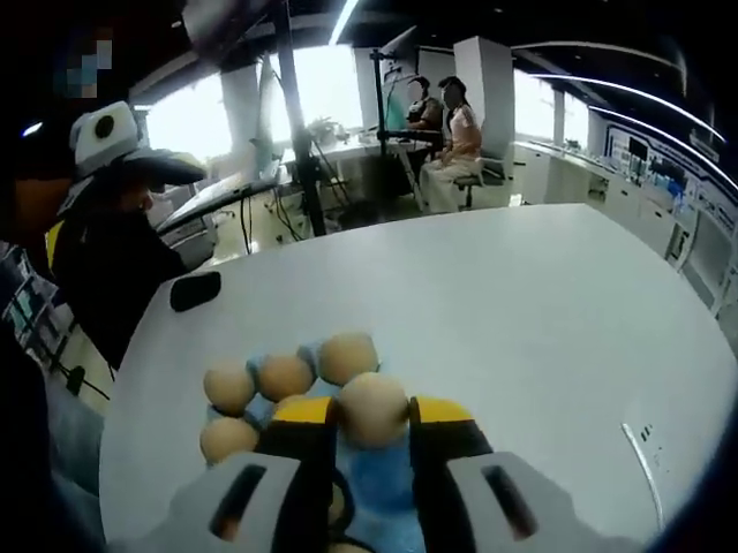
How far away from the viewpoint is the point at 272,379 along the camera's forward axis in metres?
0.146

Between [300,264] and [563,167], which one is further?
[563,167]

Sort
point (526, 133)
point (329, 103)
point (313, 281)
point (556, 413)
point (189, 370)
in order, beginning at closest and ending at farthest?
1. point (556, 413)
2. point (189, 370)
3. point (313, 281)
4. point (329, 103)
5. point (526, 133)

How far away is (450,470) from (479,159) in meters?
1.954

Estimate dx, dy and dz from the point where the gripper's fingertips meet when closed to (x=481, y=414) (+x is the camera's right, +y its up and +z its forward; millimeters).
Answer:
(73, -45, 26)

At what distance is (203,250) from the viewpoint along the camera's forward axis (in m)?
1.049

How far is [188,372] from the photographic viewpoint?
0.198 metres

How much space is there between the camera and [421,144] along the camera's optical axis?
163.6 centimetres

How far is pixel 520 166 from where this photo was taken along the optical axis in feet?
10.167

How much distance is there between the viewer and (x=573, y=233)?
0.370m

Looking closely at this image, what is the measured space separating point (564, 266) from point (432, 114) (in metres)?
2.123

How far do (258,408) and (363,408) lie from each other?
3.42 inches

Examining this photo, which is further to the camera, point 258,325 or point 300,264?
point 300,264

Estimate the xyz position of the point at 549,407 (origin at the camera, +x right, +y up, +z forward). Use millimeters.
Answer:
(147, -102, 142)

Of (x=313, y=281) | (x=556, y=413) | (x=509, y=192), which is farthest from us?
(x=509, y=192)

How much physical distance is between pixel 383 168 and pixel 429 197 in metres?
0.437

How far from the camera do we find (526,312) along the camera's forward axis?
22.9cm

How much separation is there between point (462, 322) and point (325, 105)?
4035mm

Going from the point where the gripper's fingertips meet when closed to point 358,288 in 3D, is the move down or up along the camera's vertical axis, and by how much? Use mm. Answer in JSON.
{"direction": "up", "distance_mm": 50}

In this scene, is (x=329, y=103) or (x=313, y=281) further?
(x=329, y=103)

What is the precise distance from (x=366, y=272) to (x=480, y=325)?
15.7 centimetres

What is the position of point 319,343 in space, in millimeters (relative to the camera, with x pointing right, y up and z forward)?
(-41, -48, 188)

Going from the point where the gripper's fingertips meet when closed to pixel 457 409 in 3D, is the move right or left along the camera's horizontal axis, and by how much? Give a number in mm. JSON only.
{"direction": "right", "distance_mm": 23}

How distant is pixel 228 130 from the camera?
9.235 feet

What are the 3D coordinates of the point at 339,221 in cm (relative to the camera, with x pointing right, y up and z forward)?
(-26.6, 51.3, 195.5)

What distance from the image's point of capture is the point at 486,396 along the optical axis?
0.540 feet

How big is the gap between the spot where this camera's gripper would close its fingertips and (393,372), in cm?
7.0
